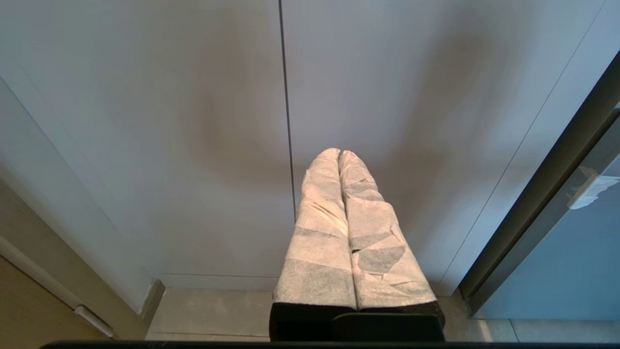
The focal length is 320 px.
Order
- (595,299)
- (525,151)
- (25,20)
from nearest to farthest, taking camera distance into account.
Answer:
(25,20) → (525,151) → (595,299)

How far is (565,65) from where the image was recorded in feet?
1.658

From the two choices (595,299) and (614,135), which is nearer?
(614,135)

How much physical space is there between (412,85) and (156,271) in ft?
3.109

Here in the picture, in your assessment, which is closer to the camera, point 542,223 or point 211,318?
point 542,223

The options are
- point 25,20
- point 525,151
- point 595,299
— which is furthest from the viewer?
point 595,299

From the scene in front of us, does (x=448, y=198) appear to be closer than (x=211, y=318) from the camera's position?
Yes

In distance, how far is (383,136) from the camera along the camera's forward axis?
61.5 centimetres

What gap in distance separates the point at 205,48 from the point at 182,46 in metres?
0.034

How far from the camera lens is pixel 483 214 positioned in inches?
30.74

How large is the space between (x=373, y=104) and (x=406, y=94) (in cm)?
5.9

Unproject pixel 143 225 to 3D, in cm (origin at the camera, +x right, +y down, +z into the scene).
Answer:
(-43.8, 12.3, 82.9)

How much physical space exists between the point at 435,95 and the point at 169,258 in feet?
2.812

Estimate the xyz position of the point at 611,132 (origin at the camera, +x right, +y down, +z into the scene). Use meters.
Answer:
(0.518, -0.080, 0.534)

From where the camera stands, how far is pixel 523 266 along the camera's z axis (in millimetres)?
796

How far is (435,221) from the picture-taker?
2.644ft

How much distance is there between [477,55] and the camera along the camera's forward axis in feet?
1.628

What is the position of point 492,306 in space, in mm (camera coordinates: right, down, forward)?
(580, 402, 985)

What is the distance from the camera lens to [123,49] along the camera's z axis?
19.54 inches

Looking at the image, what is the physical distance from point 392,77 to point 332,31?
12.7 cm

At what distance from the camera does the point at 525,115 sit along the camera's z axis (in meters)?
0.574

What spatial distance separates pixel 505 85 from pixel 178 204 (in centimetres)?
72.8

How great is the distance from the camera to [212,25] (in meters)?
0.471
